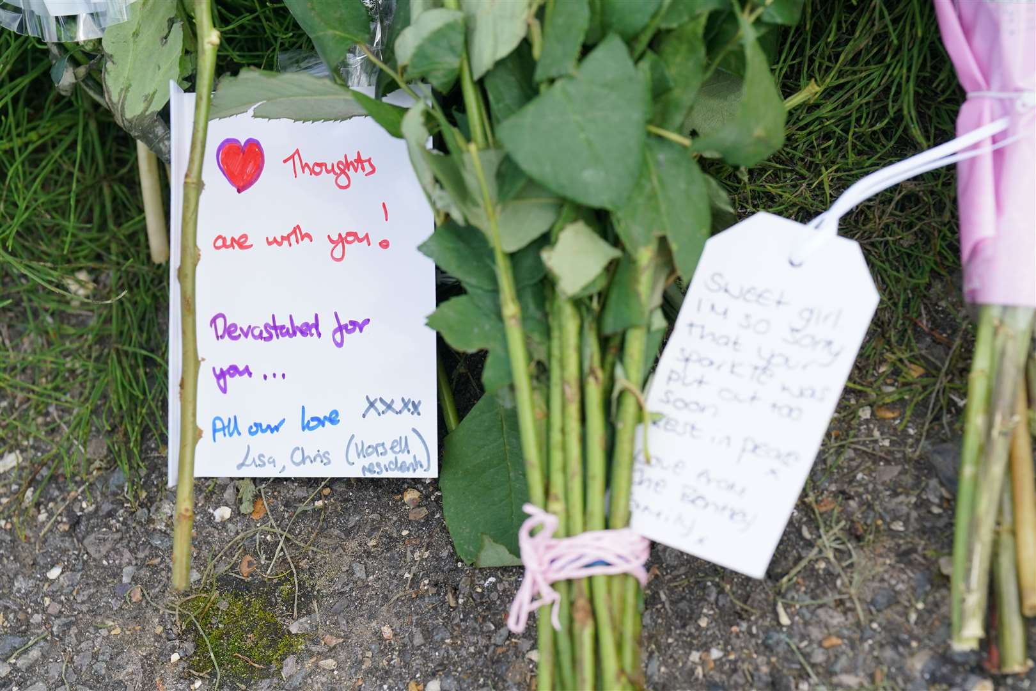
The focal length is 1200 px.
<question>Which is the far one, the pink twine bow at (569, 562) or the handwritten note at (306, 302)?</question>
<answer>handwritten note</answer>
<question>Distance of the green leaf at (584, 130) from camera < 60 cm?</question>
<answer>Yes.</answer>
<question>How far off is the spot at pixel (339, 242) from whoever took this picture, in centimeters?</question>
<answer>51.0</answer>
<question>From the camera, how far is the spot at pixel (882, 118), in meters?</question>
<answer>0.494</answer>
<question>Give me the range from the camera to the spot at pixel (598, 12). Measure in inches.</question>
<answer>15.7</answer>
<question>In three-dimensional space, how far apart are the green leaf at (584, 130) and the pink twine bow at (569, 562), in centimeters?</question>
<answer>14.8</answer>
